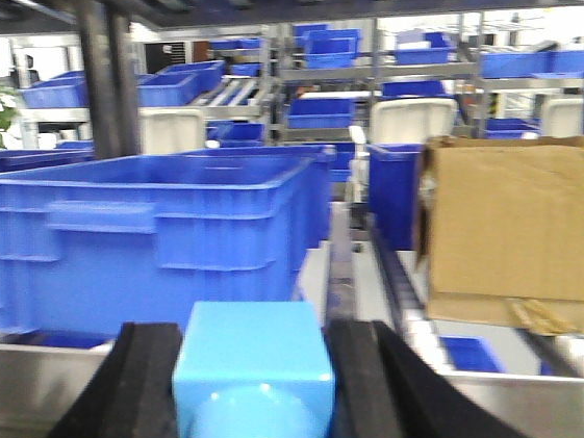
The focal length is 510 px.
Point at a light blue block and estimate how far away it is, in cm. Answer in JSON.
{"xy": [254, 377], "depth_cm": 9.1}
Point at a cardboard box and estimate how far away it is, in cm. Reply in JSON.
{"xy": [502, 228], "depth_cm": 49.6}
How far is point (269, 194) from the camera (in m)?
0.443
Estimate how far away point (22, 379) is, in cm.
45.2
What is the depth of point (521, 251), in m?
0.491
